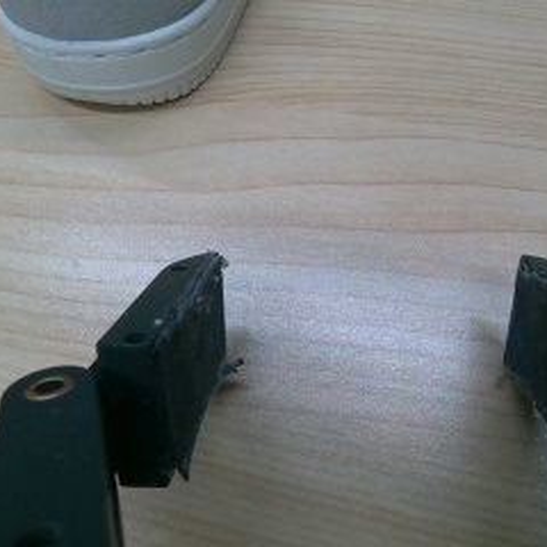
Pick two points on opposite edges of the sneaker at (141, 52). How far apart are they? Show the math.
Physical size: about 5.2 cm
Endpoints: (19, 52), (224, 52)
Apparent size = 224 - 19 = 205 px
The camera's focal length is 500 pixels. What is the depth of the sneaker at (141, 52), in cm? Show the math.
Distance = focal length * physical size / apparent size = 500 * 5.2 / 205 = 12.7 cm
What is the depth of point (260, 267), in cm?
11.7
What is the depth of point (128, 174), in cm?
13.0
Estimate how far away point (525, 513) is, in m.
0.092
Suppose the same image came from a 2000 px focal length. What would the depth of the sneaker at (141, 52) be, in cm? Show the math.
Distance = focal length * physical size / apparent size = 2000 * 5.2 / 205 = 50.7 cm
